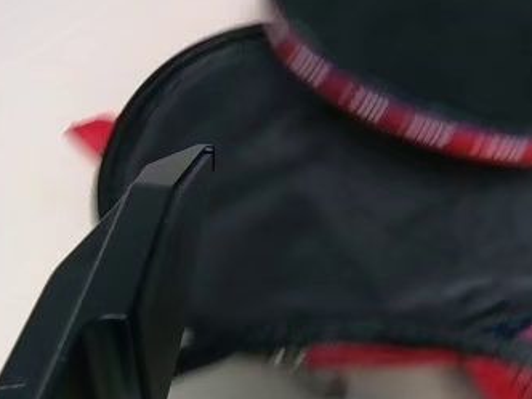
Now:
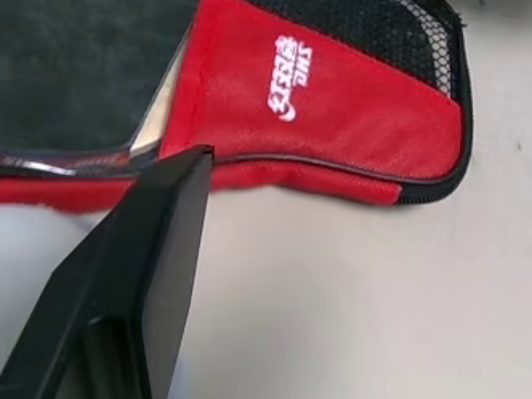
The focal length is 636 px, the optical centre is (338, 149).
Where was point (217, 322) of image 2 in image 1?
out of view
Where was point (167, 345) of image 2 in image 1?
on the gripper
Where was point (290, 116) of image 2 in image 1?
out of view
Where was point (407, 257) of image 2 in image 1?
out of view
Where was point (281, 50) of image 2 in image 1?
out of view
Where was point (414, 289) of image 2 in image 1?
out of view
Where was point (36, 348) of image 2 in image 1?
on the gripper
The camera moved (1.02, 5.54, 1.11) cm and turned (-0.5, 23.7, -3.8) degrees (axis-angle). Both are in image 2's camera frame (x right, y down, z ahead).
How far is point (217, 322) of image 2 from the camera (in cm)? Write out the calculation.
In image 1: out of view, so can't triangulate
Depth by eye ≈ 20.1 cm
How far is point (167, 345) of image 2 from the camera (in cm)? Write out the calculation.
In image 1: it moves with the camera, so can't triangulate
Depth by eye ≈ 9.5 cm
